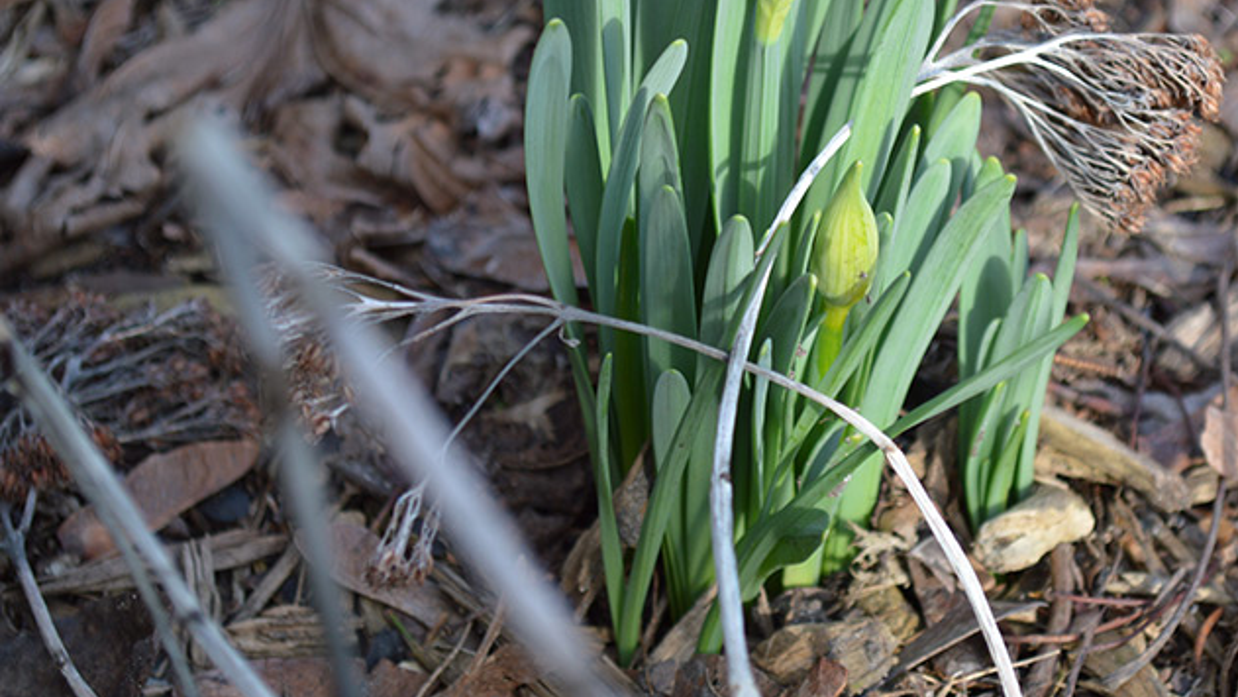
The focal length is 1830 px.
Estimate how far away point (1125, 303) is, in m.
0.511
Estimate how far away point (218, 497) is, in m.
0.469
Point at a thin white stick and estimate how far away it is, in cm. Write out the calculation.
Pixel: (803, 187)
Edges: (752, 258), (848, 124)
Apparent size = √((848 - 752)² + (258 - 124)²) = 165 px
Physical size ≈ 3.0 cm
Depth = focal length · physical size / apparent size = 1830 · 3.0 / 165 = 33.3 cm
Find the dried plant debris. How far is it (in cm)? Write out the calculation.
Pixel: (1089, 91)
Edges: (968, 8), (1195, 161)
Apparent size = √((1195 - 968)² + (161 - 8)²) = 274 px
Physical size ≈ 5.6 cm
Depth = focal length · physical size / apparent size = 1830 · 5.6 / 274 = 37.4 cm
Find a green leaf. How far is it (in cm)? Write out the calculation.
Pixel: (915, 340)
Edges: (825, 560), (993, 183)
Apparent size = √((993 - 825)² + (560 - 183)²) = 413 px
Physical size ≈ 8.5 cm
Depth = focal length · physical size / apparent size = 1830 · 8.5 / 413 = 37.7 cm
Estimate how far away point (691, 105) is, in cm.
38.1
